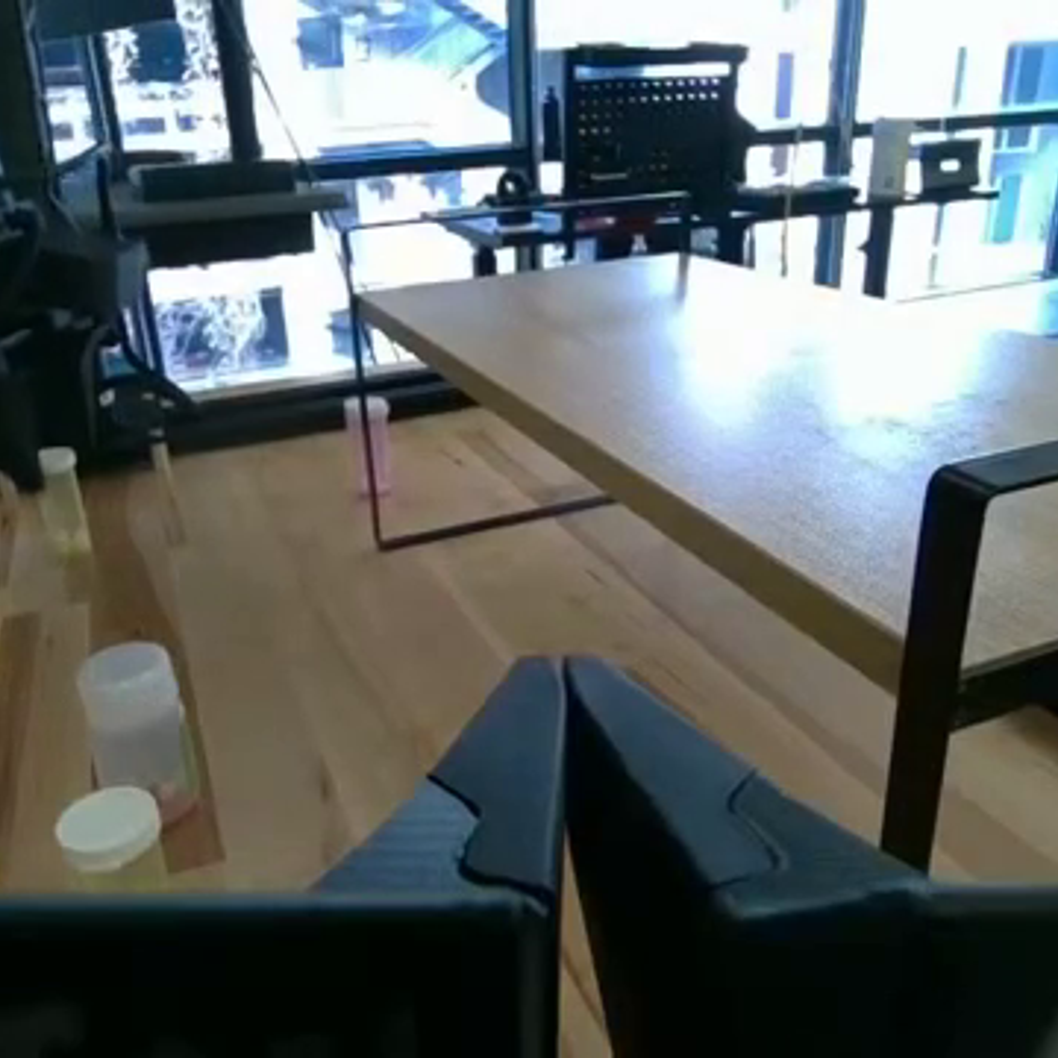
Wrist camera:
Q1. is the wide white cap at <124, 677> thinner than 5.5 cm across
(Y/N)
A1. Y.

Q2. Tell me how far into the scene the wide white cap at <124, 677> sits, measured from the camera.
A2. I'd say 32 cm.

